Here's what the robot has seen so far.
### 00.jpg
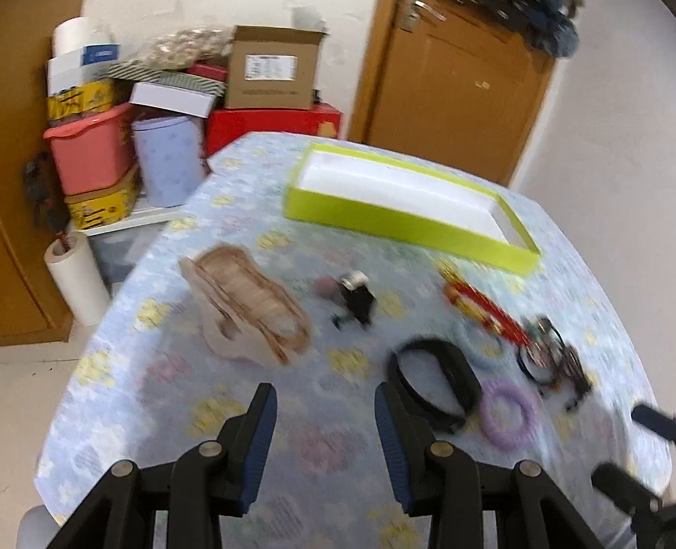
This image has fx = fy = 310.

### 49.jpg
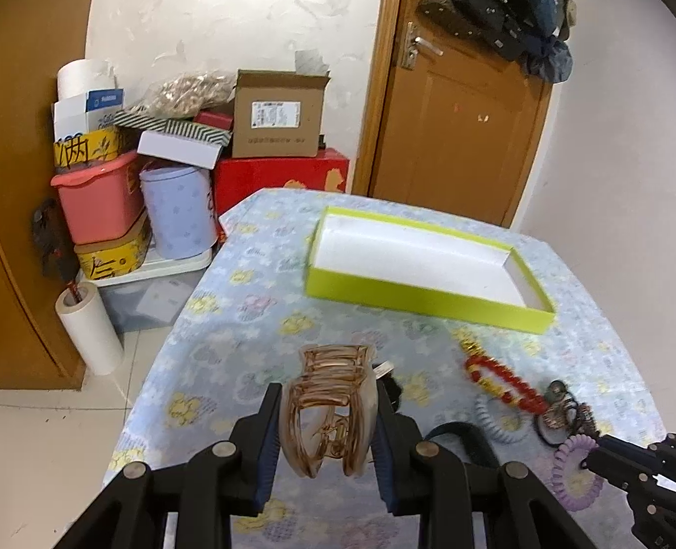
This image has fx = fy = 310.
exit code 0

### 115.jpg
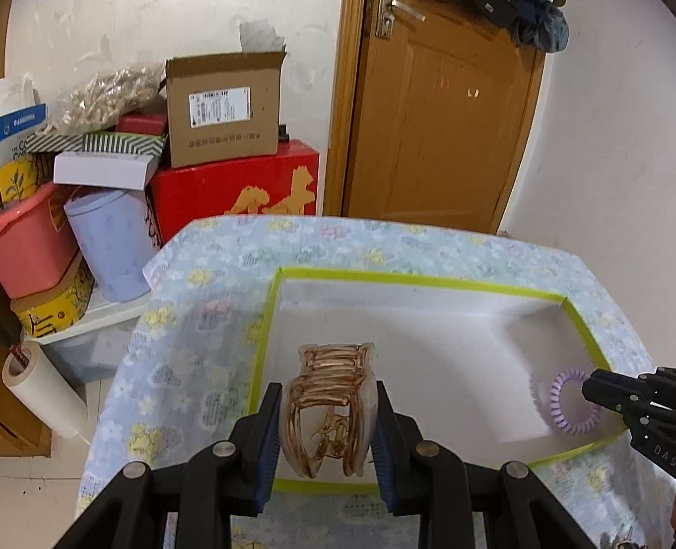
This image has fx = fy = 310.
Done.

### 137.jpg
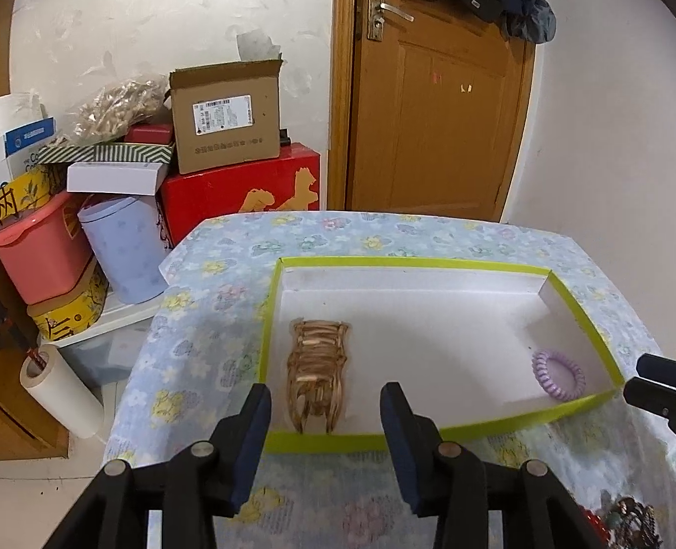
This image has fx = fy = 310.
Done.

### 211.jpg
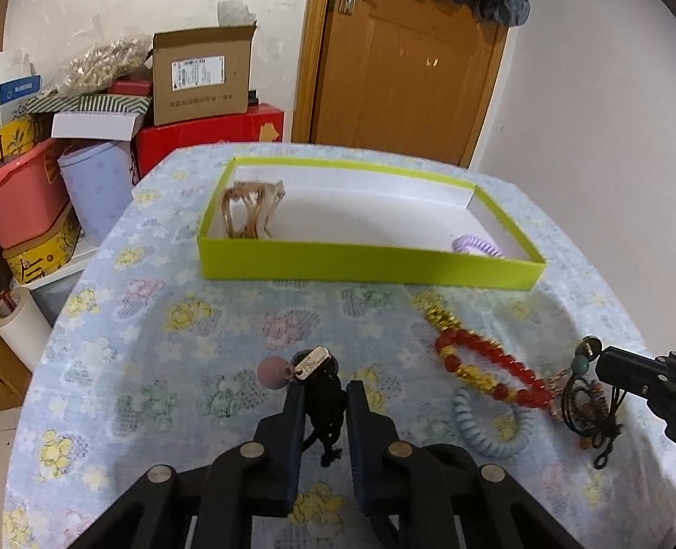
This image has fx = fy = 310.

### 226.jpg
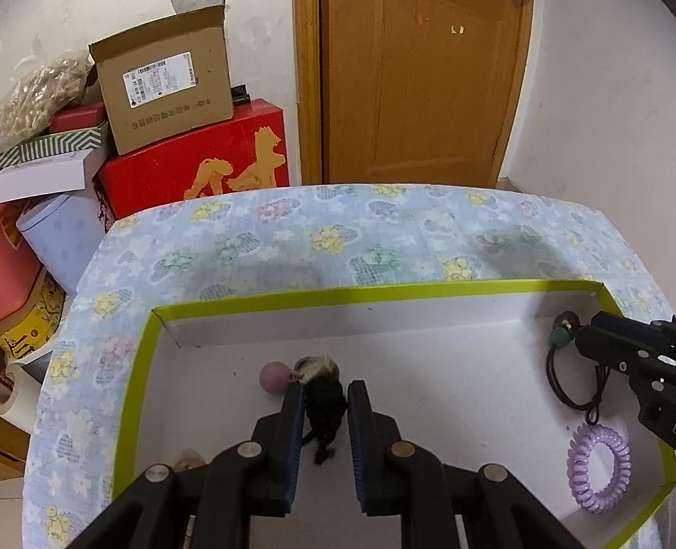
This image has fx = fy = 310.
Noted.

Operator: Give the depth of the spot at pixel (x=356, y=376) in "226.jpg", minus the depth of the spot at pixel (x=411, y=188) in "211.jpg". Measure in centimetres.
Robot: -18.8 cm
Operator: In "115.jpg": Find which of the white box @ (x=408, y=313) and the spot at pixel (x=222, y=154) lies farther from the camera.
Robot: the spot at pixel (x=222, y=154)
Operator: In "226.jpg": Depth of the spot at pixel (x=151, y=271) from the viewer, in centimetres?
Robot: around 19.4 cm
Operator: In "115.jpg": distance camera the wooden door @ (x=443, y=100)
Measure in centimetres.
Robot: around 84.8 cm
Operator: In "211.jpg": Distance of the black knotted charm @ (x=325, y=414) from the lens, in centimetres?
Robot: around 11.4 cm
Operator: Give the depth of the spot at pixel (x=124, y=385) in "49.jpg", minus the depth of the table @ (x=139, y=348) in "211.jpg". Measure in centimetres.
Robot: 51.8 cm
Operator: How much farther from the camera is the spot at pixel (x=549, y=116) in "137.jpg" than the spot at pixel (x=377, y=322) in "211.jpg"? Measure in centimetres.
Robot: 81.4 cm
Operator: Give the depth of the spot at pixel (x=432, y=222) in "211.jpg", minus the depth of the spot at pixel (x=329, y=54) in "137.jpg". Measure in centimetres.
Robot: -41.5 cm
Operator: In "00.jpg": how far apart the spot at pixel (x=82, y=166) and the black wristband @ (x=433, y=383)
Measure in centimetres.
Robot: around 86.5 cm
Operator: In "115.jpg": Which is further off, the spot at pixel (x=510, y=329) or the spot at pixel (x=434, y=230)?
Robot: the spot at pixel (x=434, y=230)
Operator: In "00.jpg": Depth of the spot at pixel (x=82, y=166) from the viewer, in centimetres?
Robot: around 53.6 cm
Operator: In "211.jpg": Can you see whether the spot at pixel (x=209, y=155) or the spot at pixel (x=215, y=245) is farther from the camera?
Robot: the spot at pixel (x=209, y=155)
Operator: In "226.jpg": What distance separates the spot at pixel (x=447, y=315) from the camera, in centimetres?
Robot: around 15.5 cm
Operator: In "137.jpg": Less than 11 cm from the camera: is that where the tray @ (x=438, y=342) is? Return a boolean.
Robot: false
